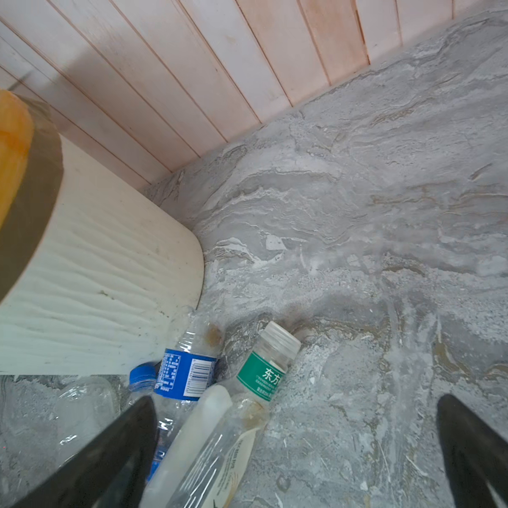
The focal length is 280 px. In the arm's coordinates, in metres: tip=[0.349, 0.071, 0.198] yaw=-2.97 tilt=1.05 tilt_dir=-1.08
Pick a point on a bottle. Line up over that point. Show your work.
Bottle: pixel (274, 358)
Spot straight below the gripper: (396, 412)
Error right in the picture ≈ -0.097 m
Error up in the picture ≈ 0.042 m
Picture right, in the arm's axes = (cos(yaw), sin(yaw)) = (cos(-2.97), sin(-2.97)) = (-0.985, -0.171)
Picture up, in the arm's axes = (-sin(yaw), cos(yaw)) = (0.171, -0.985)
Move = error right * picture right + error up * picture up = -0.097 * (-0.985, -0.171) + 0.042 * (0.171, -0.985) = (0.103, -0.025) m
Target = tip + move = (0.349, 0.071) + (0.103, -0.025) = (0.452, 0.046) m
Distance to move = sqrt(0.103^2 + (-0.025)^2) = 0.106 m
Lined up already (within 0.02 m)? 0.106 >= 0.02, so no
